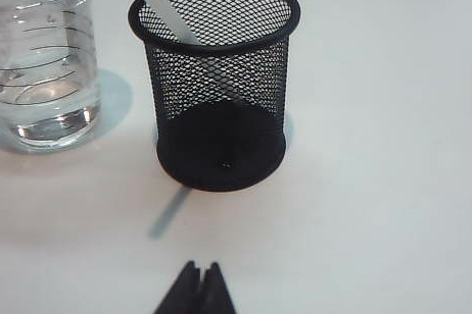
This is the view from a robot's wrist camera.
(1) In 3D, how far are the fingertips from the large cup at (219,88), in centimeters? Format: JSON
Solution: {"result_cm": 14.4}
